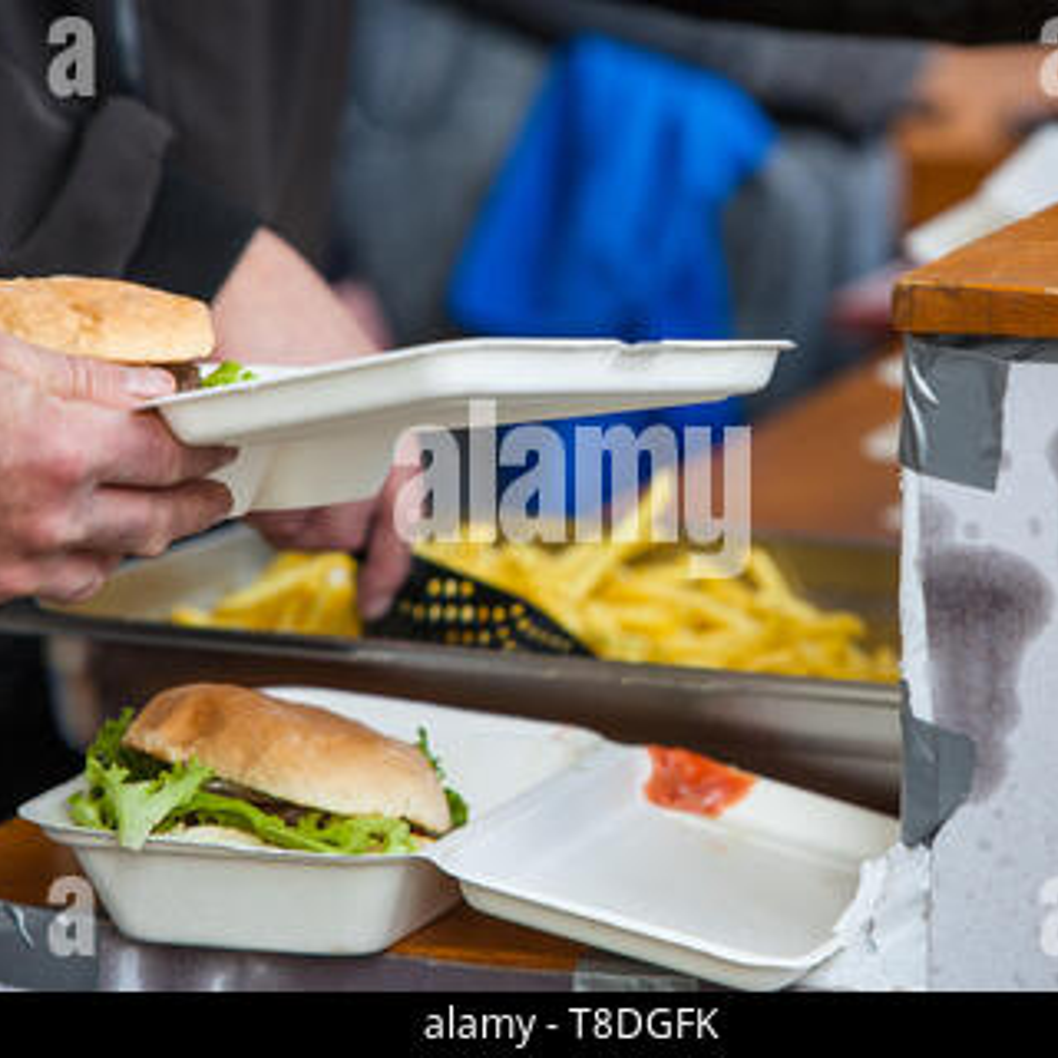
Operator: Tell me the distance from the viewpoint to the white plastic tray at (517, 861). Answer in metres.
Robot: Maybe 0.981 metres.
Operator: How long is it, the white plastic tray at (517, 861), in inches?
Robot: My estimate is 11.7 inches.
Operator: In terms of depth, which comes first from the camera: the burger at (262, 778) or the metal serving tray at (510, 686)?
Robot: The burger is nearer the lens.
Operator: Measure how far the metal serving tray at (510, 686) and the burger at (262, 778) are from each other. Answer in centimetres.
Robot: The distance is about 18.3 centimetres.
